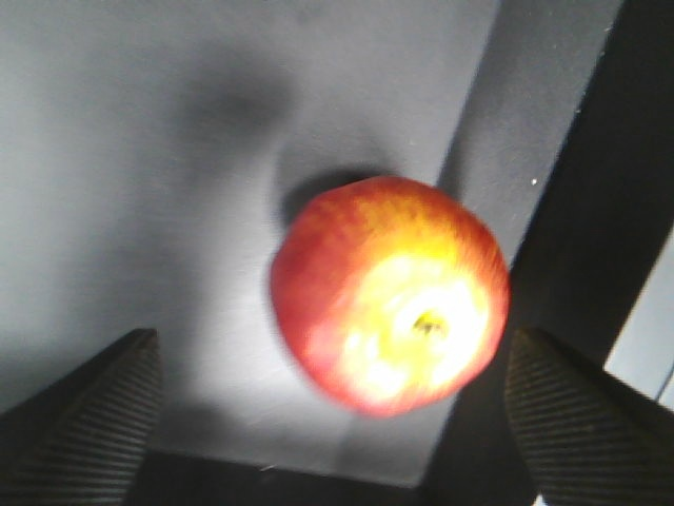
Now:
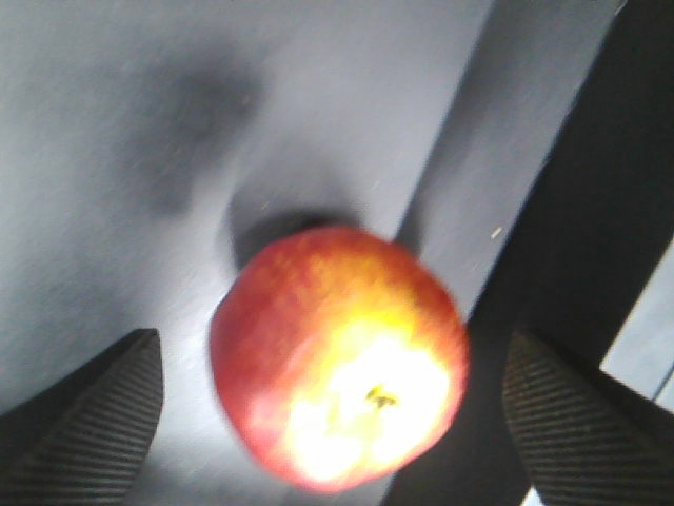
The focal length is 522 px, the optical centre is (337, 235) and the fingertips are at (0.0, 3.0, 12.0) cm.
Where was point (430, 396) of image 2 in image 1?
[472, 321]
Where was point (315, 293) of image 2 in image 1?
[361, 229]
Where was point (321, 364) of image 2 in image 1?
[371, 293]
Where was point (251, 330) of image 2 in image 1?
[305, 266]
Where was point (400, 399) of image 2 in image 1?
[445, 323]
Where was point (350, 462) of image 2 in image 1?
[402, 384]
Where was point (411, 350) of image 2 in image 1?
[453, 278]
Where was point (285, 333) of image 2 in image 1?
[335, 266]
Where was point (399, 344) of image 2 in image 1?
[442, 272]
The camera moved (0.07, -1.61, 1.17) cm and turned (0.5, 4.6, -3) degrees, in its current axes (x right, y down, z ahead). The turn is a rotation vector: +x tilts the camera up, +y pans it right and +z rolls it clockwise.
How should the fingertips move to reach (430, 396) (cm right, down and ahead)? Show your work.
Same point in image 1: (472, 321)
Lens distortion: small
With the camera's turn undone = (472, 321) rotated by (-0.5, -4.6, 3) degrees = (424, 330)
Disparity in y = 330 - 396 = -66 px
Pixels from centre = 330 - 235 = 95 px
Depth = (focal length * move down - pixels from centre * move ahead) / disparity = (522 * (-1.61) - 95 * 1.17) / (-66) = (-840.42 - 111.15) / (-66) = -951.57 / (-66) = 14.4 cm
Right of the camera = (x - centre x) * depth / focal length = (430 - 337) * 14.4 / 522 = 2.6 cm
Down from the camera = (y - centre y) * depth / focal length = (396 - 235) * 14.4 / 522 = 4.4 cm
From the fingertips = (right, down, depth) - fingertips = (2.6, 4.4, 14.4) - (0.0, 3.0, 12.0) = (2.6, 1.4, 2.4) cm
Is that point where the fingertips would close? no
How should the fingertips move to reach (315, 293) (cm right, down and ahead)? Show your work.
Same point in image 1: (361, 229)
Lens distortion: small
With the camera's turn undone = (361, 229) rotated by (-0.5, -4.6, 3) degrees = (319, 234)
Disparity in y = 234 - 293 = -59 px
Pixels from centre = 234 - 235 = -1 px
Depth = (focal length * move down - pixels from centre * move ahead) / disparity = (522 * (-1.61) - (-1) * 1.17) / (-59) = (-840.42 - (-1.17)) / (-59) = -839.25 / (-59) = 14.2 cm
Right of the camera = (x - centre x) * depth / focal length = (315 - 337) * 14.2 / 522 = -0.6 cm
Down from the camera = (y - centre y) * depth / focal length = (293 - 235) * 14.2 / 522 = 1.6 cm
From the fingertips = (right, down, depth) - fingertips = (-0.6, 1.6, 14.2) - (0.0, 3.0, 12.0) = (-0.6, -1.4, 2.2) cm
Is that point where the fingertips would close? no
